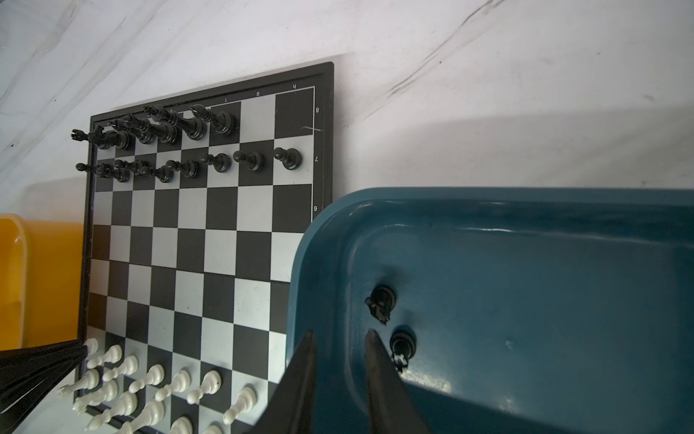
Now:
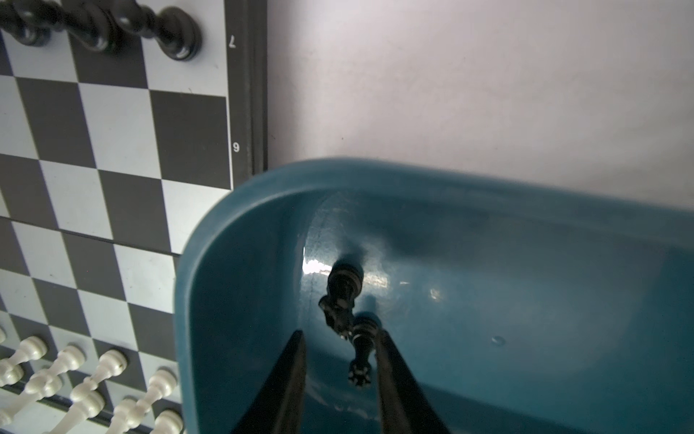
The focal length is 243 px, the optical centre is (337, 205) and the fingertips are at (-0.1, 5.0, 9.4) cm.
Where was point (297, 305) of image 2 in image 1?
[349, 323]
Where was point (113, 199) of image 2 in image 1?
[241, 248]
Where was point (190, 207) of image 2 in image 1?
[286, 247]
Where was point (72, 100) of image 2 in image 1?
[233, 195]
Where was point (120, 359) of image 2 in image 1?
[218, 378]
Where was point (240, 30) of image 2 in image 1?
[320, 153]
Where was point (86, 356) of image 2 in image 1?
[191, 378]
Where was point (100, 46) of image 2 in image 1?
[255, 168]
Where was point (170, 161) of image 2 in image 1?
[278, 221]
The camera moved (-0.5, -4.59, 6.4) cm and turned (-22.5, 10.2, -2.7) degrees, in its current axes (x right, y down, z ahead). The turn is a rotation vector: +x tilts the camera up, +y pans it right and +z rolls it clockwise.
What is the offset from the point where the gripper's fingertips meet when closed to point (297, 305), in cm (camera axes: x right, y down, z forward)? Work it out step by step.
Match in image 1: (349, 323)
Lens distortion: small
Corrected for the turn = (349, 323) rotated by (22.5, -10.2, 2.7) degrees = (303, 219)
Disparity in y = 219 − 305 = -86 px
Pixels from centre = 219 − 205 = 14 px
Depth = (focal length × move down − pixels from centre × move ahead) ÷ disparity = (243 × (-4.59) − 14 × 6.4) ÷ (-86) = (-1115.37 − 89.6) ÷ (-86) = -1204.97 ÷ (-86) = 14.0 cm
Right of the camera ≈ -2.3 cm
Down from the camera ≈ 5.4 cm
From the fingertips = (right, down, depth) − fingertips = (-2.3, 5.4, 14.0) − (-0.1, 5.0, 9.4) = (-2.2, 0.4, 4.6) cm
Between the fingers? no
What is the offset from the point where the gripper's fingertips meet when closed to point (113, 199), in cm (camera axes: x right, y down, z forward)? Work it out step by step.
Match in image 1: (241, 248)
Lens distortion: small
Corrected for the turn = (241, 248) rotated by (22.5, -10.2, 2.7) degrees = (185, 144)
Disparity in x = 185 − 113 = 72 px
Pixels from centre = 185 − 337 = -152 px
Depth = (focal length × move right − pixels from centre × move ahead) ÷ disparity = (243 × (-0.5) − (-152) × 6.4) ÷ 72 = (-121.5 − (-972.8)) ÷ 72 = 851.3 ÷ 72 = 11.8 cm
Right of the camera = (x − centre x) × depth ÷ focal length = (113 − 337) × 11.8 ÷ 243 = -10.9 cm
Down from the camera = (y − centre y) × depth ÷ focal length = (199 − 205) × 11.8 ÷ 243 = -0.3 cm
From the fingertips = (right, down, depth) − fingertips = (-10.9, -0.3, 11.8) − (-0.1, 5.0, 9.4) = (-10.8, -5.3, 2.4) cm
Between the fingers? no
